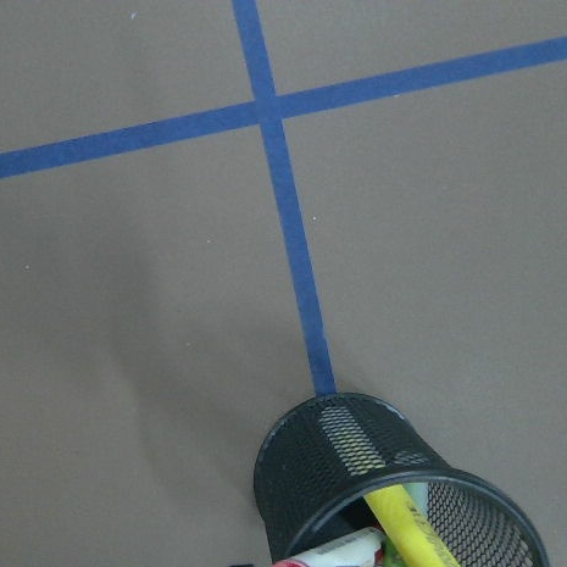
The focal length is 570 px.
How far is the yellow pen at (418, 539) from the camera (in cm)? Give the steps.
True size ≈ 1.5 cm
Endpoints: (398, 554), (432, 530)
Apparent size = sqrt((432 - 398)^2 + (554 - 530)^2) = 42 px
Depth = focal length * true size / apparent size = 570 * 1.5 / 42 = 20.4 cm
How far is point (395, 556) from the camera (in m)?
0.199
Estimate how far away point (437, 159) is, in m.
0.257
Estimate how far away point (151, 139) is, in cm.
24.6
